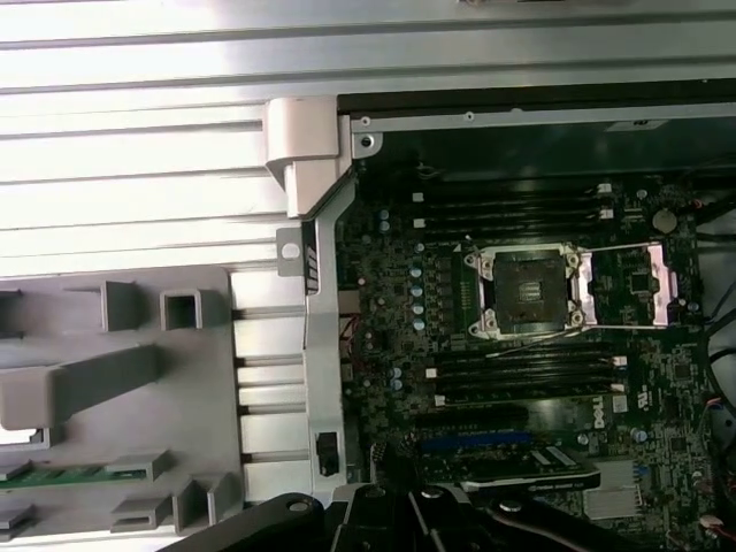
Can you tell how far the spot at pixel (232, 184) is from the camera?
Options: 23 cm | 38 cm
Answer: 38 cm
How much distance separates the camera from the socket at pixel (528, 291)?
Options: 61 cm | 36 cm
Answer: 36 cm
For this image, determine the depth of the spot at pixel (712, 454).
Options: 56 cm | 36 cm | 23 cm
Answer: 36 cm
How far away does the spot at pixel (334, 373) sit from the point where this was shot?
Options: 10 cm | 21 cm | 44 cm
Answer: 21 cm
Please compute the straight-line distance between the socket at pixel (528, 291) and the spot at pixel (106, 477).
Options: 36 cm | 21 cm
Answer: 36 cm
